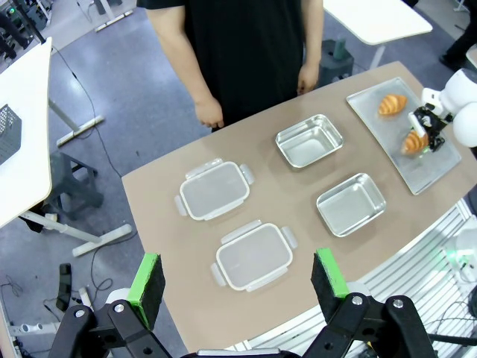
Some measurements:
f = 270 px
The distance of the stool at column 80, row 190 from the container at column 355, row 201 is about 1.577 m.
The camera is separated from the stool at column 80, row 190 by 1.538 m.
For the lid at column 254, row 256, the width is 0.190 m.
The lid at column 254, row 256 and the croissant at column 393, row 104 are 0.692 m apart.
